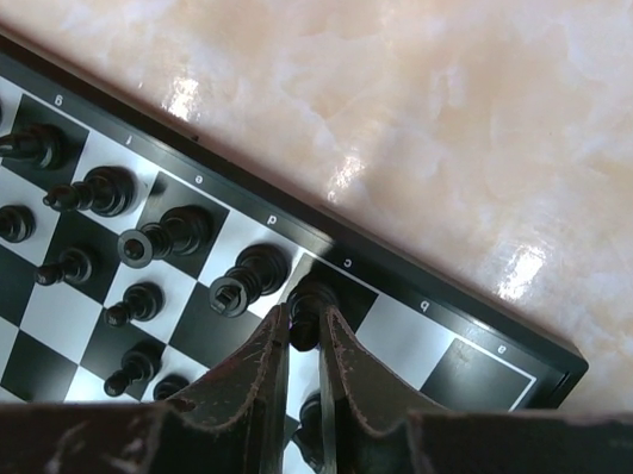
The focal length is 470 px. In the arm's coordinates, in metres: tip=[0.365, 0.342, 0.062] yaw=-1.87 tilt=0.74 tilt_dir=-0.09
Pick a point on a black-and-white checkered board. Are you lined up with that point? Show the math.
Black-and-white checkered board: at (383, 284)
Going straight down, the gripper lands at: (305, 314)
Error right in the picture: about 0.024 m
Error up in the picture: about 0.005 m
Picture right, in the arm's axes = (cos(yaw), sin(yaw)) = (cos(-1.87), sin(-1.87)) = (-0.295, -0.956)
Picture up, in the arm's axes = (-sin(yaw), cos(yaw)) = (0.956, -0.295)
Move = error right * picture right + error up * picture up = 0.024 * (-0.295, -0.956) + 0.005 * (0.956, -0.295) = (-0.002, -0.024) m
New position = tip + move = (0.365, 0.342) + (-0.002, -0.024) = (0.363, 0.318) m
Length of the move = sqrt((-0.002)^2 + (-0.024)^2) = 0.024 m
Lined up (within 0.02 m)? 0.024 >= 0.02, so no
